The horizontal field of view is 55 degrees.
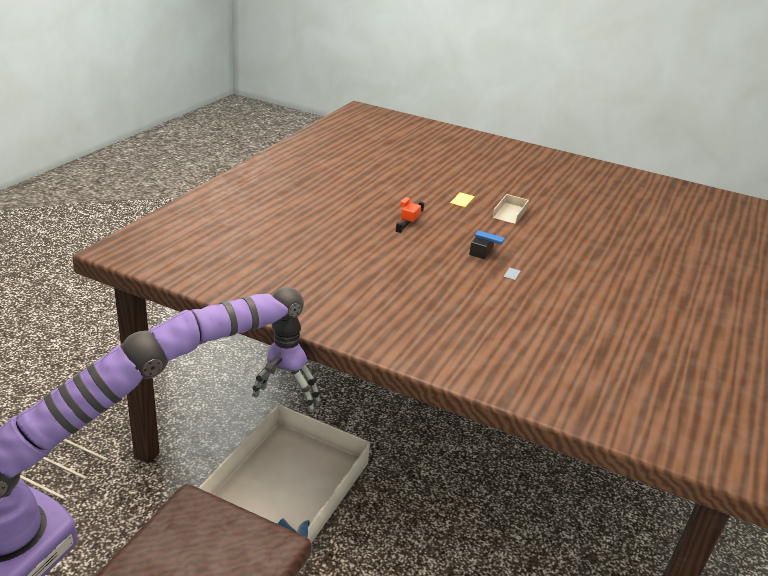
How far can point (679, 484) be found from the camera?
4.913 ft

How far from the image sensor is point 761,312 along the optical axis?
2066mm

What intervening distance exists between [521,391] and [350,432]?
1.029 m

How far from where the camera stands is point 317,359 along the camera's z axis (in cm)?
176.7

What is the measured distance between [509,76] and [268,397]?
9.326 ft

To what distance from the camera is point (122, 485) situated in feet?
7.453

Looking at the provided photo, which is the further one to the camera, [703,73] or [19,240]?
[703,73]

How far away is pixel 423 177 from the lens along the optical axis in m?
2.649

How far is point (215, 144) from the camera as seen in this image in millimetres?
4651

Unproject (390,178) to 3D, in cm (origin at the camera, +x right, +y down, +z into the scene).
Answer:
(2.3, -38.9, 261.4)

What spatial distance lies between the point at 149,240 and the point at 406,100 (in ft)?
10.479

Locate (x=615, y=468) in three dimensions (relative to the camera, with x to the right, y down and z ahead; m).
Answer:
(0.486, 0.379, 1.546)

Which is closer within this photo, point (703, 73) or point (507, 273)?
point (507, 273)

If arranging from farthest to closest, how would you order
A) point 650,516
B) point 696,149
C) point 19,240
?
1. point 696,149
2. point 19,240
3. point 650,516

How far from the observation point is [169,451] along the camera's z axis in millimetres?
2409

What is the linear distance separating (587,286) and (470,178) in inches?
29.65

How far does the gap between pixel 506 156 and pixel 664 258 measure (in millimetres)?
843

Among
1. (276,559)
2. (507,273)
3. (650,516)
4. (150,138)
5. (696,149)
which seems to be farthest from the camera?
(150,138)

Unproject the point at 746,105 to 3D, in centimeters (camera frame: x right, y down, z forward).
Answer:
(202.6, -102.0, 411.5)

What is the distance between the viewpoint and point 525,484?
2434mm

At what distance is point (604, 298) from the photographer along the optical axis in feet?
6.726

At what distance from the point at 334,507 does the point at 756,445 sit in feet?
3.962

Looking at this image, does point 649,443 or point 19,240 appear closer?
point 649,443
